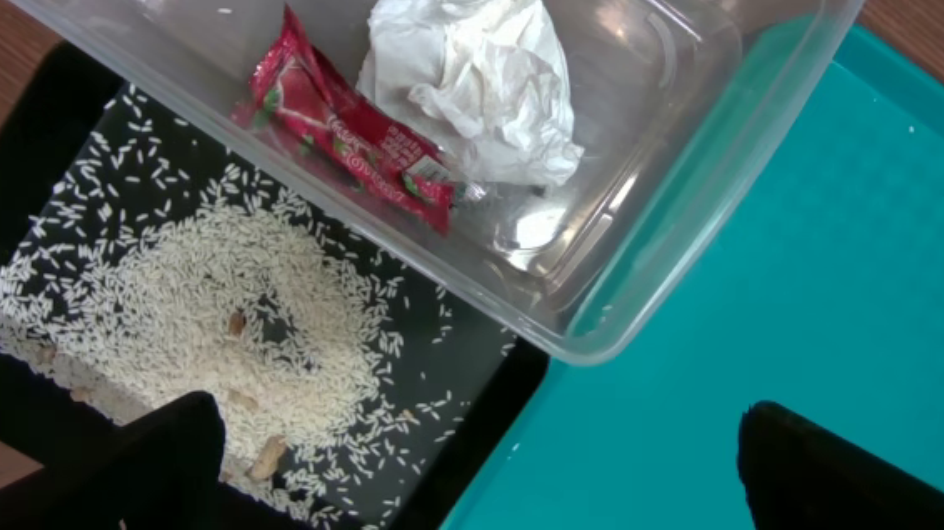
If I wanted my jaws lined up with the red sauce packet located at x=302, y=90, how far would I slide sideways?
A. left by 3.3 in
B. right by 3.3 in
A
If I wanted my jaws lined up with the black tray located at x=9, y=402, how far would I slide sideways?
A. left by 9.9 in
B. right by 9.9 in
A
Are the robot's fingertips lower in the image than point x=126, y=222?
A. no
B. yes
B
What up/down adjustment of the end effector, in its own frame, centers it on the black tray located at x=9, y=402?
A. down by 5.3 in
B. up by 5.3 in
A
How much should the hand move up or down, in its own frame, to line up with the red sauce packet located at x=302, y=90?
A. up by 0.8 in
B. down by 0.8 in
A
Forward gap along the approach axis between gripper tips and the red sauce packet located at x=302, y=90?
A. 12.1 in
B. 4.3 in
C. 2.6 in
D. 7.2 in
D
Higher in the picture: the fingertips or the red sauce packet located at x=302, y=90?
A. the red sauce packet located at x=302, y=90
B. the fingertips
A
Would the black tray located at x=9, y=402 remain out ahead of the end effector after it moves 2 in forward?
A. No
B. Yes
B
